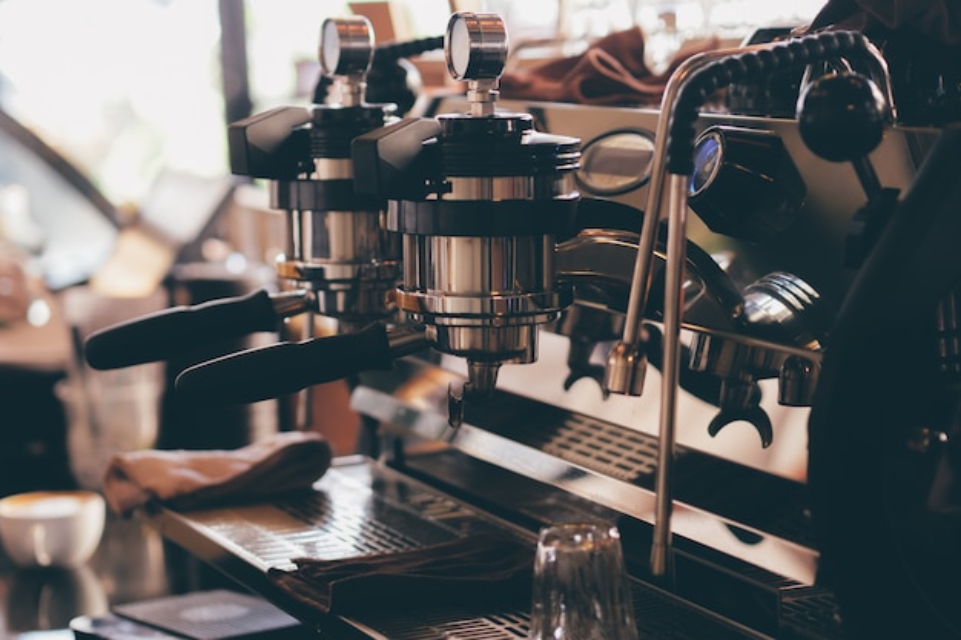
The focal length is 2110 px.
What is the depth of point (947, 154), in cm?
102.3
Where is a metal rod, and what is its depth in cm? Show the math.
Location: (677, 283)
Opposite edges: (654, 573), (719, 52)
Span in pixels = sqrt((719 - 654)^2 + (573 - 52)^2) = 525 px
True span: about 26.5 cm
Depth = focal length * true span / span in pixels = 2110 * 26.5 / 525 = 106.5 cm
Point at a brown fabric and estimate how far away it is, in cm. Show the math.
Location: (416, 577)
Opposite edges: (275, 583), (530, 568)
Span in pixels = sqrt((530 - 275)^2 + (583 - 568)^2) = 255 px
True span: about 15.5 cm
Depth = focal length * true span / span in pixels = 2110 * 15.5 / 255 = 128.3 cm
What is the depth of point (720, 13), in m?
1.739
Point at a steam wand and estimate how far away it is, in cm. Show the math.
Location: (674, 184)
Opposite edges: (651, 571), (752, 46)
Span in pixels = sqrt((752 - 651)^2 + (571 - 46)^2) = 535 px
True span: about 26.9 cm
Depth = focal length * true span / span in pixels = 2110 * 26.9 / 535 = 106.1 cm
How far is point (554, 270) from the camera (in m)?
1.216
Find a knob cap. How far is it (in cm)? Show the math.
Location: (842, 117)
Opposite edges: (799, 123), (888, 109)
Span in pixels = sqrt((888 - 799)^2 + (123 - 109)^2) = 90 px
True span: about 4.5 cm
Depth = focal length * true span / span in pixels = 2110 * 4.5 / 90 = 105.5 cm
